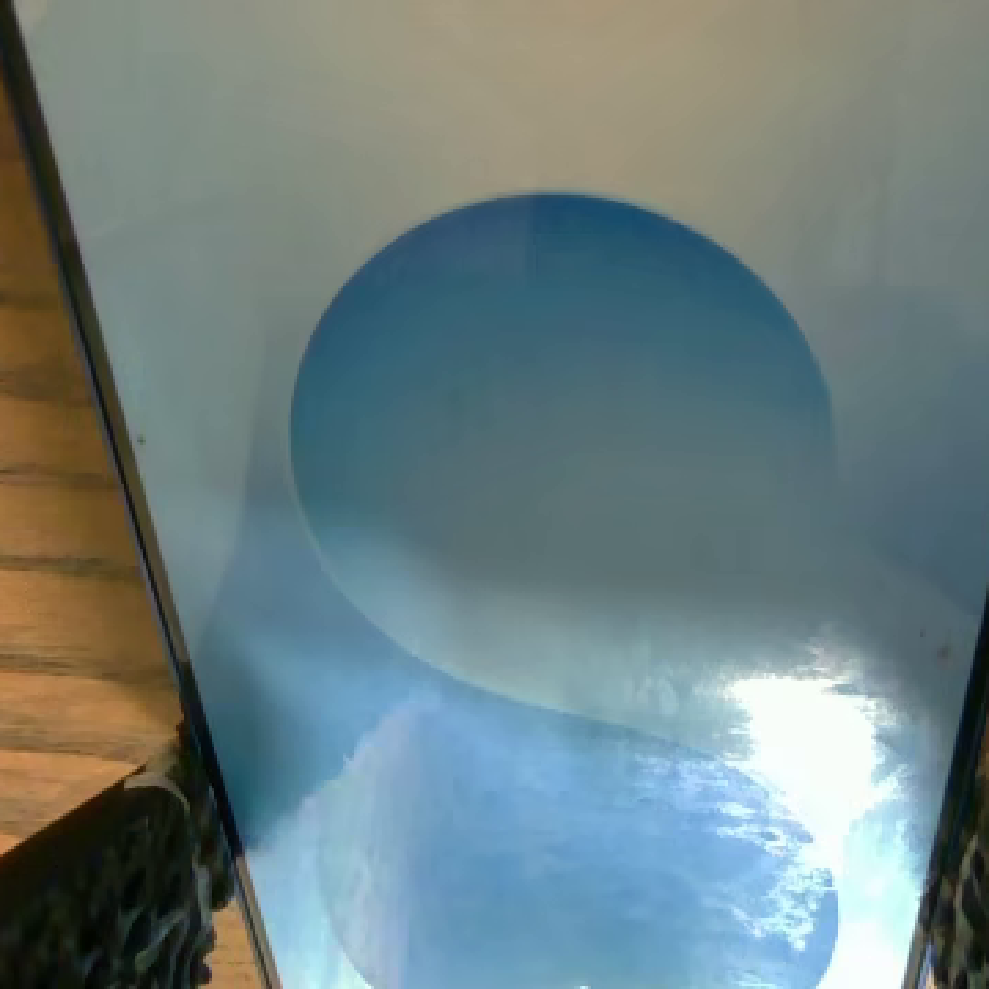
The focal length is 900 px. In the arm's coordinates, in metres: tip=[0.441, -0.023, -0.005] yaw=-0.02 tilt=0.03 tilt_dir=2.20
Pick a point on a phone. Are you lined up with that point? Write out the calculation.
Phone: at (575, 284)
Spot straight below the gripper: (584, 812)
Error right in the picture: about -0.001 m
Error up in the picture: about 0.056 m
Picture right, in the arm's axes = (cos(yaw), sin(yaw)) = (cos(-0.02), sin(-0.02)) = (1.000, -0.020)
Picture up, in the arm's axes = (-sin(yaw), cos(yaw)) = (0.020, 1.000)
Move = error right * picture right + error up * picture up = -0.001 * (1.000, -0.020) + 0.056 * (0.020, 1.000) = (0.000, 0.056) m
Target = tip + move = (0.441, -0.023) + (0.000, 0.056) = (0.441, 0.033) m
Distance to move = sqrt(0.000^2 + 0.056^2) = 0.056 m
Lined up (within 0.02 m)? 0.056 >= 0.02, so no
